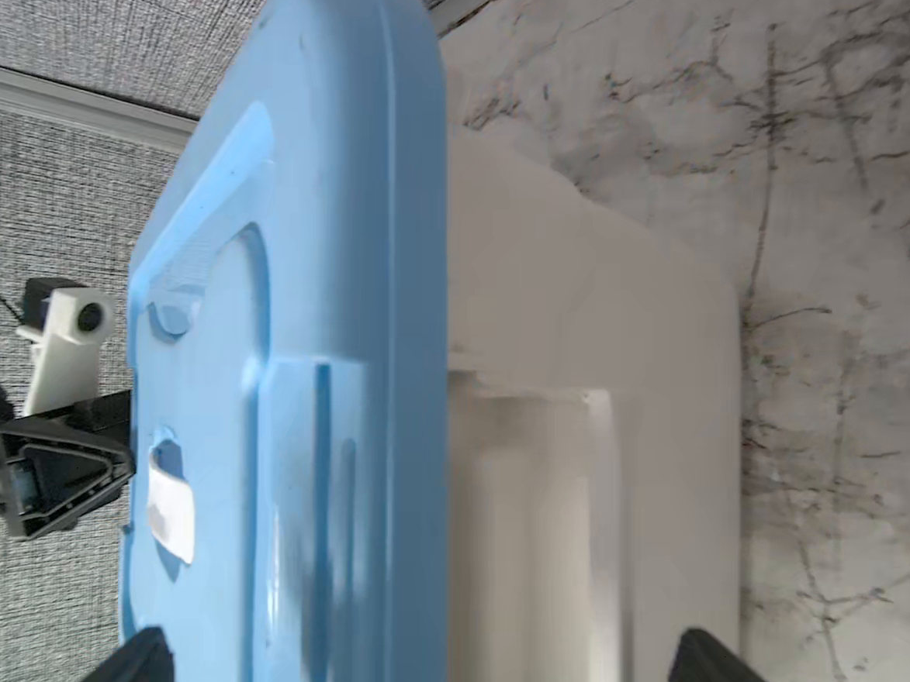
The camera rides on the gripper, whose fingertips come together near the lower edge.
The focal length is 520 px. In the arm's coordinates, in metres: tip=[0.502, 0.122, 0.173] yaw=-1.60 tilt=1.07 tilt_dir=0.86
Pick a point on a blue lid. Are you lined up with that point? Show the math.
Blue lid: at (284, 547)
Going straight down, the gripper lands at: (418, 659)
Offset right in the picture ≈ -0.012 m
Offset up in the picture ≈ 0.019 m
Picture right, in the arm's axes = (cos(yaw), sin(yaw)) = (cos(-1.60), sin(-1.60)) = (-0.029, -1.000)
Picture up, in the arm's axes = (-sin(yaw), cos(yaw)) = (1.000, -0.029)
Move = offset right * picture right + offset up * picture up = -0.012 * (-0.029, -1.000) + 0.019 * (1.000, -0.029) = (0.019, 0.011) m
Goal = tip + move = (0.502, 0.122) + (0.019, 0.011) = (0.521, 0.133) m
Distance to move = sqrt(0.019^2 + 0.011^2) = 0.022 m
Lined up (within 0.02 m)? 0.022 >= 0.02, so no
